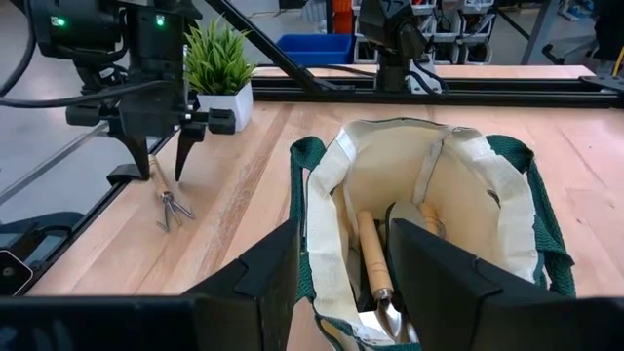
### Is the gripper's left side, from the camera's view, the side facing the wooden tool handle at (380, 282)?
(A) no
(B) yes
(A)

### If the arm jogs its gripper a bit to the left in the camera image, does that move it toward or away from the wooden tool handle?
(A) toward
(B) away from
(B)

